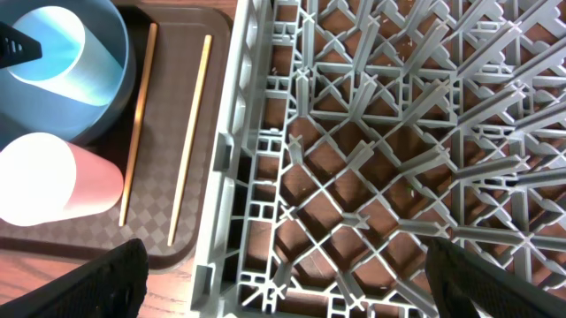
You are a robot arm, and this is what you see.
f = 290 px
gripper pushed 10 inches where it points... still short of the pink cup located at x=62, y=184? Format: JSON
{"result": false}
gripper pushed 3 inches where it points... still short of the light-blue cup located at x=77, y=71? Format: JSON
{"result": true}
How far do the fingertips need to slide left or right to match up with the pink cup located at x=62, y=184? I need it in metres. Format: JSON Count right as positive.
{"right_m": -0.176}
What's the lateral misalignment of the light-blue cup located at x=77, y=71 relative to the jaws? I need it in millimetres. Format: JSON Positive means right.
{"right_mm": -183}
